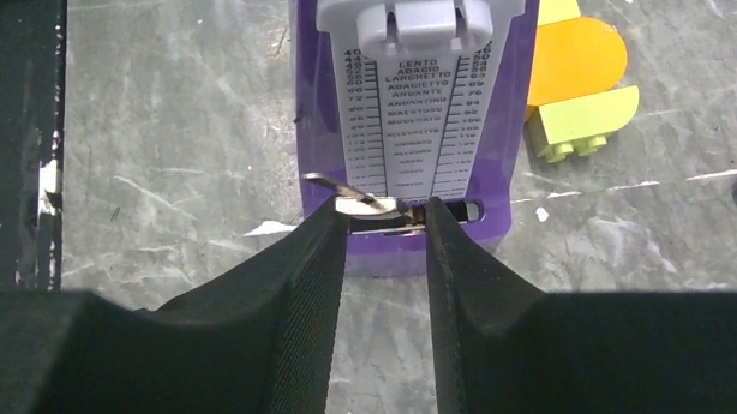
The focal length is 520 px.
Question: If you reflected this image in a mirror held along its side edge, would the reflection show the orange-and-yellow-green block at (575, 85) to the right or left of the silver pendulum at (365, 205)?
Answer: left

Question: When laying out callouts, which side of the orange-and-yellow-green block at (575, 85), left or right, is farther from the gripper?
Answer: right

Question: Suppose a lens blur is added that grows stronger with distance from the camera. Which of the silver pendulum at (365, 205) or the orange-and-yellow-green block at (575, 85) would be less blurred?
Answer: the silver pendulum

Question: If pixel size alone were used to judge real size, would that method underestimate or overestimate the orange-and-yellow-green block at (575, 85) relative to the silver pendulum at (365, 205)?
Answer: underestimate

